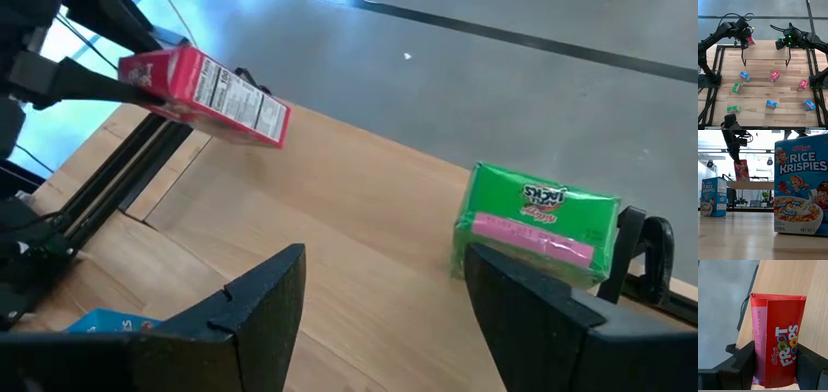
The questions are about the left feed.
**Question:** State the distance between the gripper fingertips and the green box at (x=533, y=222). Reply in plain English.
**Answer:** Measured from the fingertips, the green box at (x=533, y=222) is 9.9 centimetres away.

